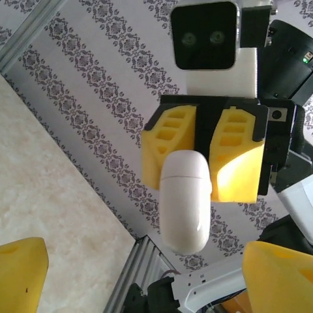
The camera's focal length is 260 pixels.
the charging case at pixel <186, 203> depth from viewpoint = 10 centimeters
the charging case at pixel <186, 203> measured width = 2 centimeters
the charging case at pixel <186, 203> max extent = 4 centimeters
